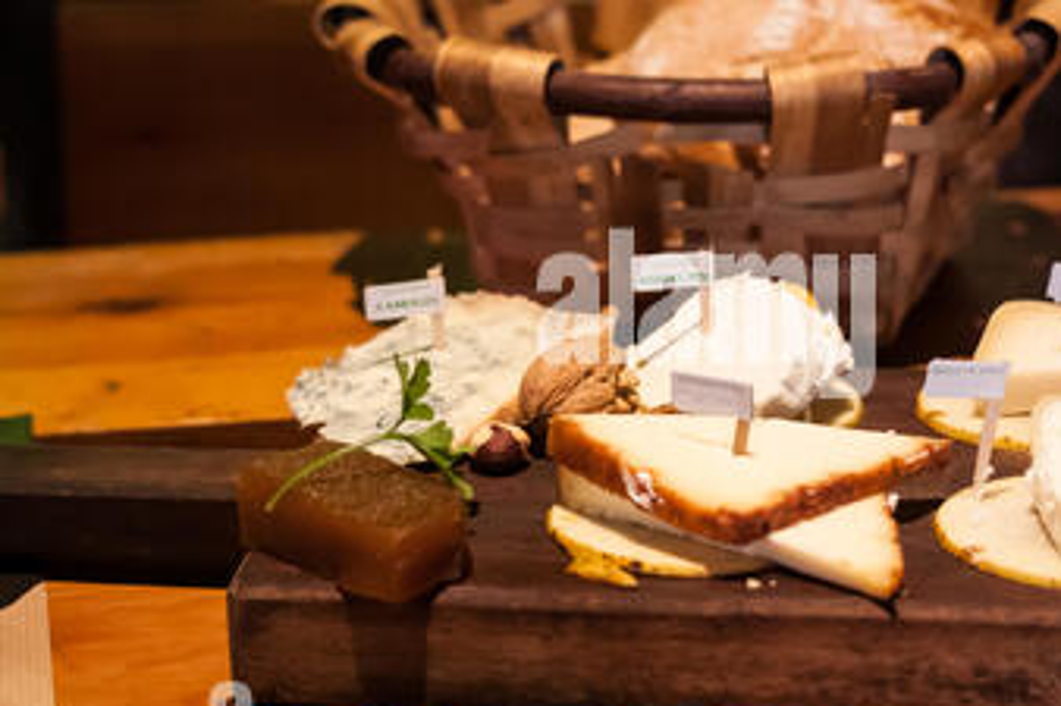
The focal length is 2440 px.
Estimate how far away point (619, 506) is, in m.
0.76
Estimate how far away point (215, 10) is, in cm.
126.5
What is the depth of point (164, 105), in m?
1.27
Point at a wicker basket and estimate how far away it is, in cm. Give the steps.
Position in the image: (673, 133)
Opposite edges: (321, 39), (1024, 114)
Span in pixels = √((1024 − 321)² + (114 − 39)²) = 707 px
Actual span ≈ 25.6 cm
Distance from the camera = focal length × actual span ÷ span in pixels = 2440 × 25.6 ÷ 707 = 88.4 cm
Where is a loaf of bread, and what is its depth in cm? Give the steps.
Position in the image: (802, 20)
Opposite edges: (597, 64), (965, 1)
Span in pixels = √((965 − 597)² + (64 − 1)²) = 373 px
Actual span ≈ 14.4 cm
Distance from the camera = focal length × actual span ÷ span in pixels = 2440 × 14.4 ÷ 373 = 94.2 cm
